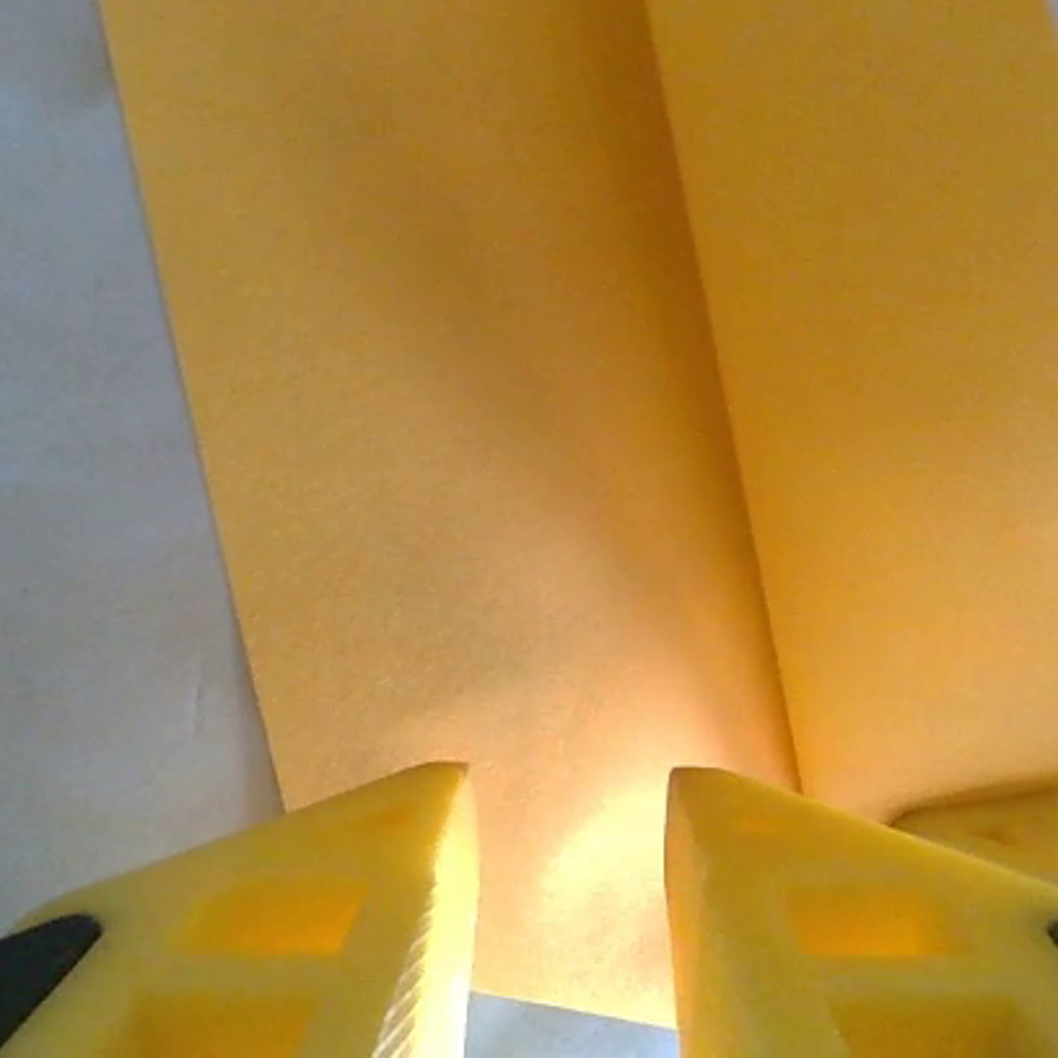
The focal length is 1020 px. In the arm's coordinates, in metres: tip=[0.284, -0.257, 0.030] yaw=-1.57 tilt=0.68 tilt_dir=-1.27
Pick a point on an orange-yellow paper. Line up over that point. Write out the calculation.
Orange-yellow paper: at (382, 45)
Where the gripper would land: (474, 739)
Offset right in the picture ≈ -0.008 m
Offset up in the picture ≈ 0.068 m
Picture right, in the arm's axes = (cos(yaw), sin(yaw)) = (cos(-1.57), sin(-1.57)) = (0.001, -1.000)
Picture up, in the arm's axes = (-sin(yaw), cos(yaw)) = (1.000, 0.001)
Move = offset right × picture right + offset up × picture up = -0.008 × (0.001, -1.000) + 0.068 × (1.000, 0.001) = (0.068, 0.008) m
Goal = tip + move = (0.284, -0.257) + (0.068, 0.008) = (0.352, -0.249) m
Length of the move = √(0.068² + 0.008²) = 0.068 m
Lined up already (within 0.02 m)? 0.068 ≥ 0.02, so no
